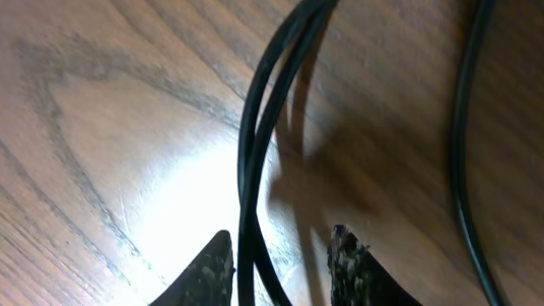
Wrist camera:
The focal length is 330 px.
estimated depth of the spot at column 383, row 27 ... 102 mm
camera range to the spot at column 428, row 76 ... 102 mm
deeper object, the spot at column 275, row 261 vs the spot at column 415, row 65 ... the spot at column 275, row 261
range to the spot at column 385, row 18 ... 101 mm
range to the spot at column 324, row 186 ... 115 mm
